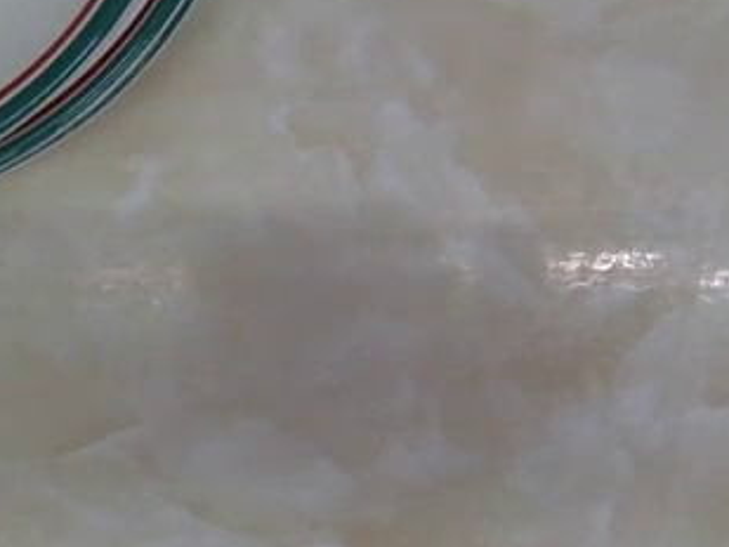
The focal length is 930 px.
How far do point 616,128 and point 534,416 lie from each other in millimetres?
73

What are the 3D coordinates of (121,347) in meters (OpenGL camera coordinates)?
(-0.059, -0.018, -0.229)

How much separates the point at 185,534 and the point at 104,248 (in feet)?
0.24

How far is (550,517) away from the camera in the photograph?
23.3 cm

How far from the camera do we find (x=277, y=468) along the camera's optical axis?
23.2 centimetres

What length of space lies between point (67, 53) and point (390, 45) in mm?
75

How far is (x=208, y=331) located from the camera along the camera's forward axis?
229 mm

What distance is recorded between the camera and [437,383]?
22.9 centimetres

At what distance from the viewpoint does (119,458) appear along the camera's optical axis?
0.23 meters

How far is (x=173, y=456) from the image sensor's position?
0.762 feet

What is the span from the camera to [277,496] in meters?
0.23

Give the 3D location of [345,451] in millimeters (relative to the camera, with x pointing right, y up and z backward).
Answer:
(-5, -44, -232)

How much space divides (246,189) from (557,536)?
116mm

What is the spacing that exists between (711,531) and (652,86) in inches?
4.44

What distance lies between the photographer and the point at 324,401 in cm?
23.0

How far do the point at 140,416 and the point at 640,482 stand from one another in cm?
12.6

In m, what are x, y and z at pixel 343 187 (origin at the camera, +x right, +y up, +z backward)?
(-0.005, 0.021, -0.224)

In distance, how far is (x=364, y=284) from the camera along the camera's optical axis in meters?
0.23
